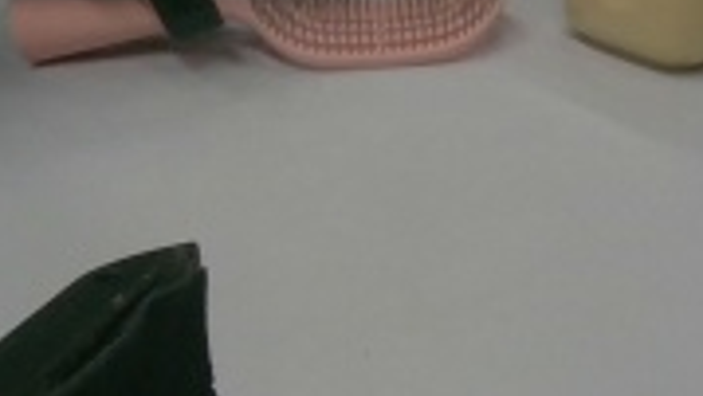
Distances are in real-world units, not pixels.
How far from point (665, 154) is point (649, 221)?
46 millimetres

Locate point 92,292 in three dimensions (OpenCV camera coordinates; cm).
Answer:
(-2.4, 0.9, 8.4)

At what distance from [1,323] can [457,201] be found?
146 millimetres

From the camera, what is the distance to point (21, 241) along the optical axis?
0.304 metres

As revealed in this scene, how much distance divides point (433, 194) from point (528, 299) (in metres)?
0.065

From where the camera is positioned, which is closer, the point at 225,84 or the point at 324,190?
the point at 324,190

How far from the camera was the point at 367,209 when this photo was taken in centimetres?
29.6

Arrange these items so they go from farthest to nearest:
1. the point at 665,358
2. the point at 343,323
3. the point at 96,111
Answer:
the point at 96,111 → the point at 343,323 → the point at 665,358

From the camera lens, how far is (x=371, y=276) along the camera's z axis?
265 mm

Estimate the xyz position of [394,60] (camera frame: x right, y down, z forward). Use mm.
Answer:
(21, -62, 391)

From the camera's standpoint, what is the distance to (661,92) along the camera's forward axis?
34.7 centimetres

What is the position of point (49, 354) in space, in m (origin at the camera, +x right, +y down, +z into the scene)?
(-0.024, 0.013, 0.073)

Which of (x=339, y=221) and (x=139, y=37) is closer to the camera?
(x=339, y=221)

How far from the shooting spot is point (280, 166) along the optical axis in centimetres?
32.7

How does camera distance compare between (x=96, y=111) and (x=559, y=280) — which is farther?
(x=96, y=111)

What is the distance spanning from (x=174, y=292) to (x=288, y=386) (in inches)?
5.86

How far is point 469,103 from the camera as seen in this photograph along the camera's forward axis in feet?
1.162

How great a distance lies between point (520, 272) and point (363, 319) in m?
0.050

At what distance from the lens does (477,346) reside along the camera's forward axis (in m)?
0.233

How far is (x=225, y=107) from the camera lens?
37.1 cm

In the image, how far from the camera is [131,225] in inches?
11.99

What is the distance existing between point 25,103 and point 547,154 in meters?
0.227

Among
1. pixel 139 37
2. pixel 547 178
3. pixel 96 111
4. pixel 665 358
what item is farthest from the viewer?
pixel 139 37
